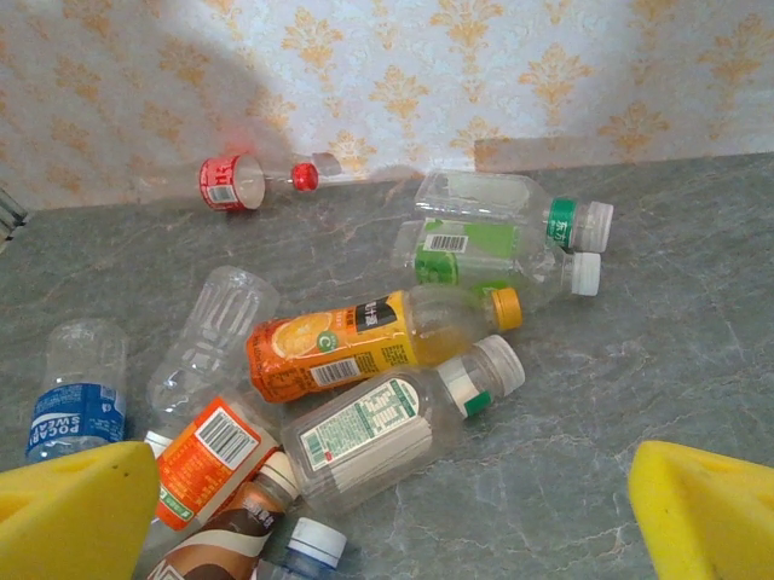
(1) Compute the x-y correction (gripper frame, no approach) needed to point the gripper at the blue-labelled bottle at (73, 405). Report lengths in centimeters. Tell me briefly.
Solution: Move 24.4cm left and 16.6cm down.
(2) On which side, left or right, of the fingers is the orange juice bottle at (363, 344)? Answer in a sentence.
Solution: To reach the orange juice bottle at (363, 344), the hand has to go left.
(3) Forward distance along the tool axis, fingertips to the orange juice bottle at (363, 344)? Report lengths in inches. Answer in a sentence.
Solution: In the pointing direction, the distance still to close between the jaws and the orange juice bottle at (363, 344) is 8.5in.
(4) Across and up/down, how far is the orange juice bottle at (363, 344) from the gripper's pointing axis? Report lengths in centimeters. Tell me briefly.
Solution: Move 2.1cm left and 11.3cm down.
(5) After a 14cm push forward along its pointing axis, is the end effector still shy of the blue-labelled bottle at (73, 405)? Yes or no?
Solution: yes
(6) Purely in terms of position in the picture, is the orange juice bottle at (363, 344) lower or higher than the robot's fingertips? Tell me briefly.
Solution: In the picture, the orange juice bottle at (363, 344) appears higher than the robot's fingertips.
